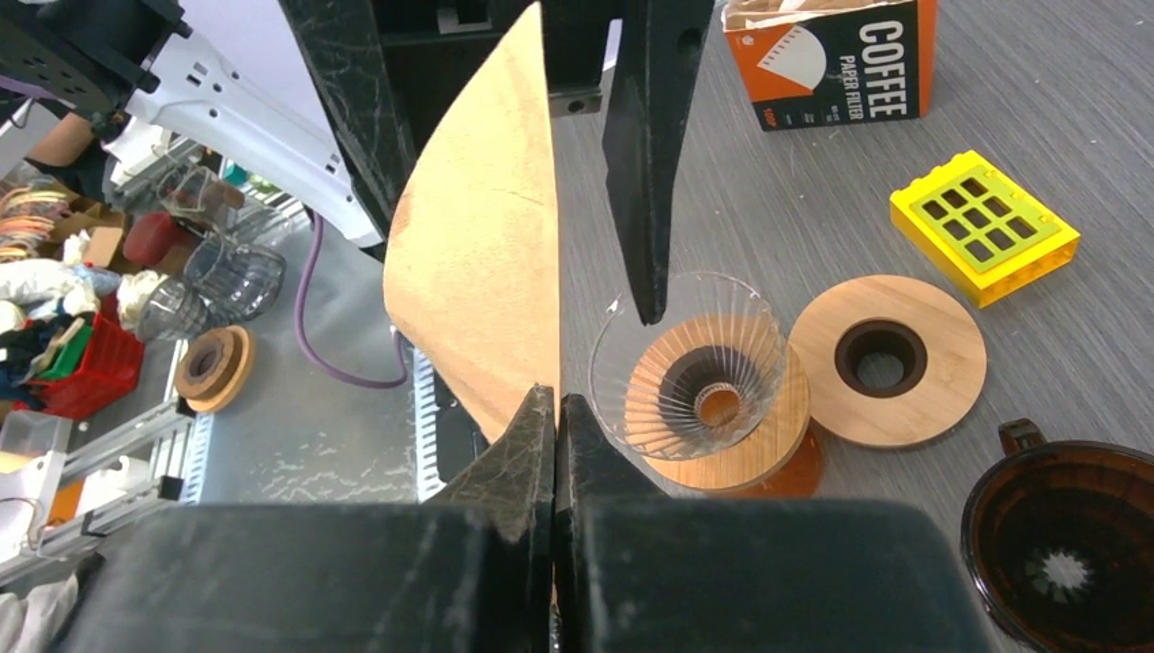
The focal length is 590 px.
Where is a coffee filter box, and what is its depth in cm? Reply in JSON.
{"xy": [830, 56], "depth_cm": 44.6}
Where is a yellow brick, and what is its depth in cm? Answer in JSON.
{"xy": [983, 225], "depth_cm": 39.5}
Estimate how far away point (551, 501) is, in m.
0.083
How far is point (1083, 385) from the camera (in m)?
0.359
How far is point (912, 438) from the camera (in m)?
0.368
